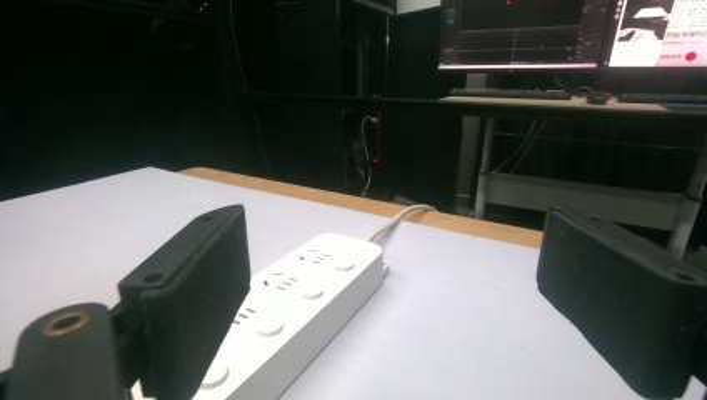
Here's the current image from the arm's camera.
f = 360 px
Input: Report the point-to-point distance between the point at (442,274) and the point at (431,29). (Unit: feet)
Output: Around 6.2 feet
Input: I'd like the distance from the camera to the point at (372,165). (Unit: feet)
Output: Around 7.7 feet
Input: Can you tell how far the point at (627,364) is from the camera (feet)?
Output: Around 0.2 feet
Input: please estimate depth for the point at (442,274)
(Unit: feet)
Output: Around 1.1 feet
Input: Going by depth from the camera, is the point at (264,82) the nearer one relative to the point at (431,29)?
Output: Yes
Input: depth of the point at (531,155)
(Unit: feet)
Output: Around 6.4 feet
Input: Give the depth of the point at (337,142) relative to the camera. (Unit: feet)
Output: Around 5.9 feet
